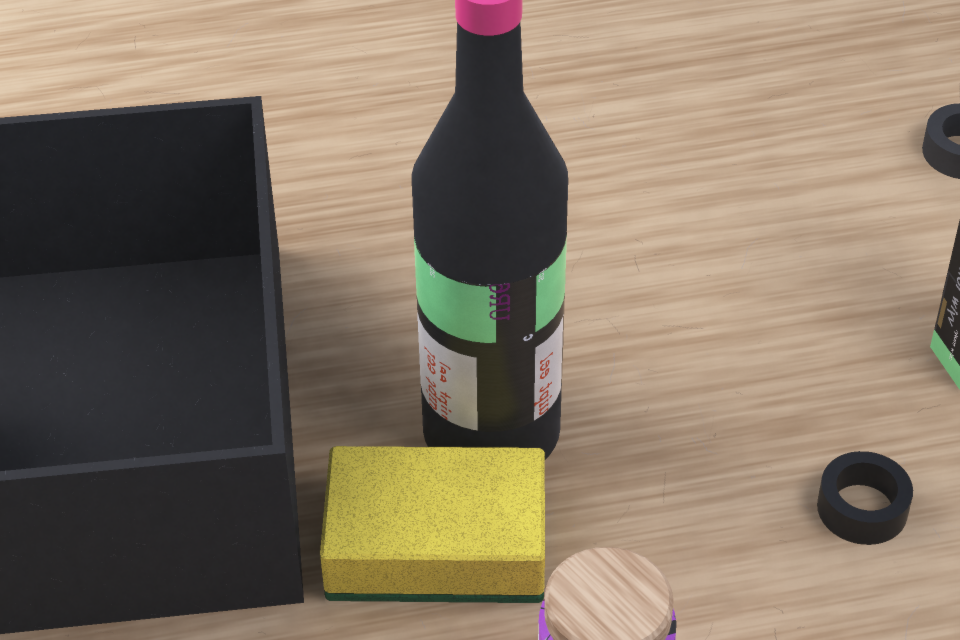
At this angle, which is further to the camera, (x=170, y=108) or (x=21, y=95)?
(x=21, y=95)

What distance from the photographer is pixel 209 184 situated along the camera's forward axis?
3.723ft

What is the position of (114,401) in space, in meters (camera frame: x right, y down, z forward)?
(-0.204, 0.045, 1.100)

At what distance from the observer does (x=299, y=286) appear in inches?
45.86

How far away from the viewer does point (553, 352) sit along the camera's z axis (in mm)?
1016

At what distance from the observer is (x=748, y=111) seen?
1270 millimetres

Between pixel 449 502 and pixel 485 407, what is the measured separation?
0.05 metres

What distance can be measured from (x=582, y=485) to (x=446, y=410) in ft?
0.29

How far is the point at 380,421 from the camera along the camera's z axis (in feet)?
3.58

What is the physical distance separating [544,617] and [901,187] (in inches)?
18.01

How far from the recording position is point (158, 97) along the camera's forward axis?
128.5cm

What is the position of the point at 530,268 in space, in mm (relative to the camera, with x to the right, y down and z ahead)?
(24, -25, 954)

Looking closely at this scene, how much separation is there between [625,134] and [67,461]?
0.41 metres

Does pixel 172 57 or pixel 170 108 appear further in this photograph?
pixel 172 57

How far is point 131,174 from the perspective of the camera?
3.682 feet

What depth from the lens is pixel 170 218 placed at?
3.773ft

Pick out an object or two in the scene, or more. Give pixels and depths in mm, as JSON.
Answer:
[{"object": "bottle", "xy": [490, 250], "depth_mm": 937}, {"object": "sponge", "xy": [434, 524], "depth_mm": 994}]

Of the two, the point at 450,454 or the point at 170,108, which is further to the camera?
the point at 170,108
